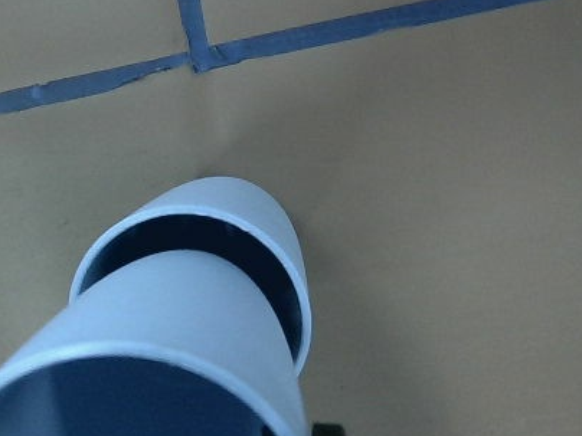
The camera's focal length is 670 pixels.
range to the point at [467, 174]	31 cm
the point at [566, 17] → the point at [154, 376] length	23 cm
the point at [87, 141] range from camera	31 cm
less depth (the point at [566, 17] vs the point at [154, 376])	the point at [154, 376]
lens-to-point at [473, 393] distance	32 cm
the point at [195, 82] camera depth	30 cm
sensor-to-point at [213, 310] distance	16 cm
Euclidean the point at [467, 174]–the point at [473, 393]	11 cm
